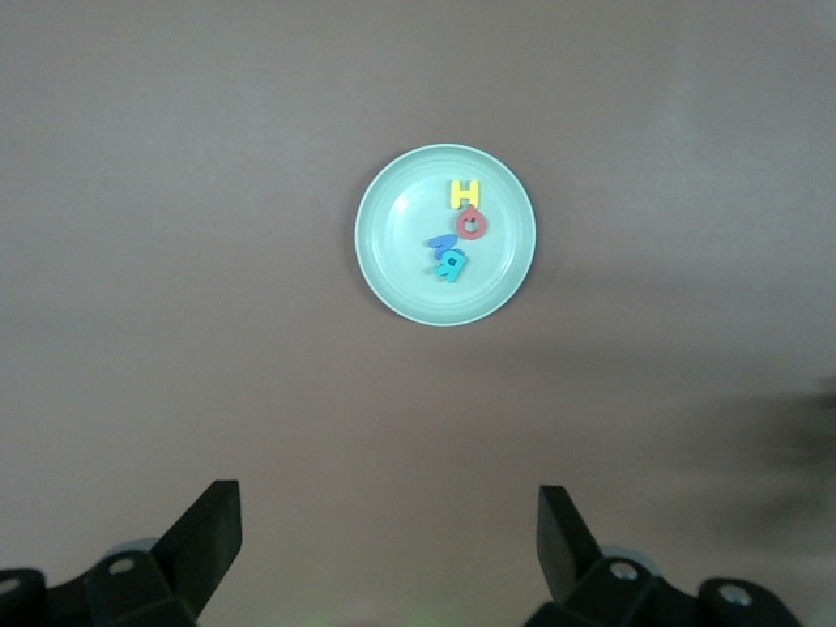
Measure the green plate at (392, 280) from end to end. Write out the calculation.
True span ~ 20.1 cm
Edges: (354, 235), (536, 235)
Apparent span = 536 - 354 = 182 px
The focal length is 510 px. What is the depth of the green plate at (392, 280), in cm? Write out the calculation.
Distance = focal length * true span / apparent span = 510 * 20.1 / 182 = 56.3 cm
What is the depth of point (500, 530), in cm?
66.3
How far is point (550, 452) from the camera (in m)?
0.643
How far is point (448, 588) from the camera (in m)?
0.678
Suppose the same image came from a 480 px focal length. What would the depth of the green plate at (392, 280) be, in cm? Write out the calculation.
Distance = focal length * true span / apparent span = 480 * 20.1 / 182 = 53.0 cm
